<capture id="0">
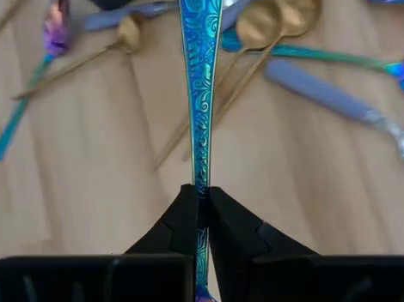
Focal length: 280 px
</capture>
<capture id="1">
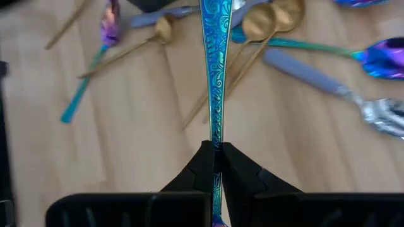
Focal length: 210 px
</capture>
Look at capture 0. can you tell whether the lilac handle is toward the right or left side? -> Right.
